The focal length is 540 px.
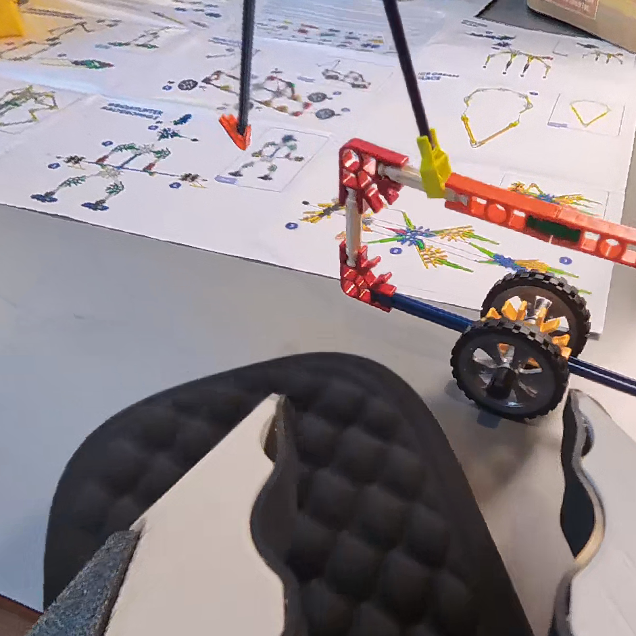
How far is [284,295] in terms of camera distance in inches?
11.21

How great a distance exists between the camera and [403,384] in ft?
0.688

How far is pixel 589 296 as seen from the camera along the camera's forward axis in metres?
0.262

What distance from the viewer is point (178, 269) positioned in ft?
1.012

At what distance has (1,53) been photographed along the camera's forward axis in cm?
55.2

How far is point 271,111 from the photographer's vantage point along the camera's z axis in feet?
1.477

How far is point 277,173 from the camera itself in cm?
38.1

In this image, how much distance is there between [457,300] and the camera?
27.0cm

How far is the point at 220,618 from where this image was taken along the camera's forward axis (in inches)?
2.78

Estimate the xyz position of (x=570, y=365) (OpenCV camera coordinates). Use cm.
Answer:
(9.5, 1.8, 19.2)
